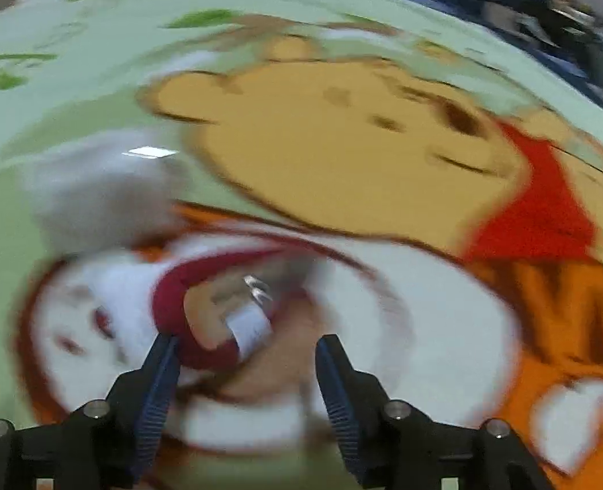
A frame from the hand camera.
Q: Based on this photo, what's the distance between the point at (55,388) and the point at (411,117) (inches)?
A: Around 13.1 inches, point to point.
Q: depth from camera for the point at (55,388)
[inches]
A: Depth: 5.3 inches.
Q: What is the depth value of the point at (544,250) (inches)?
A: Around 9.2 inches.
